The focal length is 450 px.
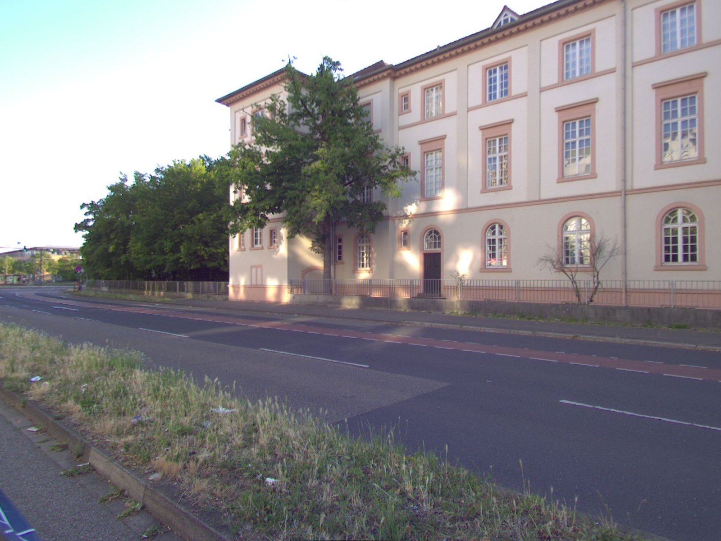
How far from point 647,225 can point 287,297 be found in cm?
1704

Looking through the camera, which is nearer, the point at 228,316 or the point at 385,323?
the point at 385,323

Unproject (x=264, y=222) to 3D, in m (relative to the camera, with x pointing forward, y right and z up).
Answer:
(23.73, -5.11, 2.48)

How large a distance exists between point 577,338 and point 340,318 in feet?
28.9

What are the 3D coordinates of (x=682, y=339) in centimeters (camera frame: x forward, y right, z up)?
(1159, 810, -169)

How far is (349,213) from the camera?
2330 centimetres

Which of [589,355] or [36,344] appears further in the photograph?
[589,355]

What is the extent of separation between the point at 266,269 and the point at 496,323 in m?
14.9

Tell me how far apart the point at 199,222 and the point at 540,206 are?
990 inches

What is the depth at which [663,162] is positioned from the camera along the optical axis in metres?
17.5

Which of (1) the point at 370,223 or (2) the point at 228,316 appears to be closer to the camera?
(2) the point at 228,316

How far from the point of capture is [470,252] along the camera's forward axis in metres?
22.4

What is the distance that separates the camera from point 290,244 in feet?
82.8

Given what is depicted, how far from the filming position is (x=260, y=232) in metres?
27.0

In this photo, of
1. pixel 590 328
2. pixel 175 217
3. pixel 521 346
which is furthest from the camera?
pixel 175 217

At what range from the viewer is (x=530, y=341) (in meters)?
11.7

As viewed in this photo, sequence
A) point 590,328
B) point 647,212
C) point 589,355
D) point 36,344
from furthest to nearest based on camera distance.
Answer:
1. point 647,212
2. point 590,328
3. point 589,355
4. point 36,344

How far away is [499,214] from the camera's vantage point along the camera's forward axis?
843 inches

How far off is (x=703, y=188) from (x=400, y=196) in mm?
11602

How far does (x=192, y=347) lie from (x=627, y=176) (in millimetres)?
17275

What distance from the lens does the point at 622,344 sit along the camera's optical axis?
11.1 meters

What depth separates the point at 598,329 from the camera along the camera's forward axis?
13.5 m

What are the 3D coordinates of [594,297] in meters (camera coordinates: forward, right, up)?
(18.69, 9.53, -1.08)
